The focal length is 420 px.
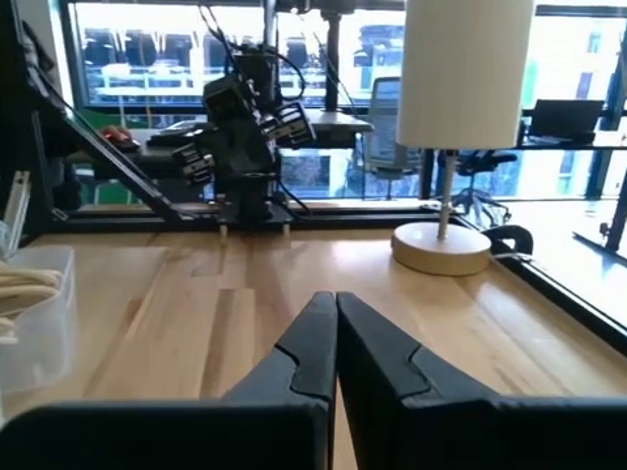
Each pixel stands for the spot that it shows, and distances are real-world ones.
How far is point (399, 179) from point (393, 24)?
1.324 metres

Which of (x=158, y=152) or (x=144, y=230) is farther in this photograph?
(x=158, y=152)

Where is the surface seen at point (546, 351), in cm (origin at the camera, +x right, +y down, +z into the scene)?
(23.2, 11.7, 42.6)

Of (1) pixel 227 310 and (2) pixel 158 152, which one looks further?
(2) pixel 158 152

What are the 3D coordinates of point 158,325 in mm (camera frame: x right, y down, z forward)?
(-169, 99, 453)

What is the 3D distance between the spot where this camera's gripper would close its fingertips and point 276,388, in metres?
0.050

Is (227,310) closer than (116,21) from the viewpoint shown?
Yes

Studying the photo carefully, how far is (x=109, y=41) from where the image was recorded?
3514 millimetres

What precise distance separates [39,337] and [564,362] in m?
0.488

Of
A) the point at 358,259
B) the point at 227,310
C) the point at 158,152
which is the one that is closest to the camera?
the point at 227,310

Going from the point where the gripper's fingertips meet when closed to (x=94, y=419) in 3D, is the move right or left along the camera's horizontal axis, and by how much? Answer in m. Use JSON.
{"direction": "left", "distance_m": 0.025}

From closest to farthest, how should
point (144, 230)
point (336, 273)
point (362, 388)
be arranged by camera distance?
point (362, 388), point (336, 273), point (144, 230)

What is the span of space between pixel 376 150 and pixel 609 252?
1849 mm

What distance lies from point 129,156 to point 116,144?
72 mm

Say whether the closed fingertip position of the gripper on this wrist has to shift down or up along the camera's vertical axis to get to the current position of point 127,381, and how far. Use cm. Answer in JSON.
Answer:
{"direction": "down", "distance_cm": 11.2}

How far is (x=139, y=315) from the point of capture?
1.547 ft

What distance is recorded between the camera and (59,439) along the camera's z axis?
35 millimetres

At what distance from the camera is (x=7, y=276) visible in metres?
0.344

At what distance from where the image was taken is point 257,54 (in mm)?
567

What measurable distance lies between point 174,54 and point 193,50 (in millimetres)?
173

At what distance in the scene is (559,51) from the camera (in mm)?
3587

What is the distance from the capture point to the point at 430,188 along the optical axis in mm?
2833

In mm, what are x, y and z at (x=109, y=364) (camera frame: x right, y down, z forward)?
(-192, 122, 389)

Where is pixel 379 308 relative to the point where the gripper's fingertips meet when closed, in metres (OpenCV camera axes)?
(0.071, 0.068, 0.392)

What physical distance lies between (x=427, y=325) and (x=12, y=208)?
639 millimetres

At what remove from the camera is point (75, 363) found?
1.277 feet

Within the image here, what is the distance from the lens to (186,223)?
0.734m
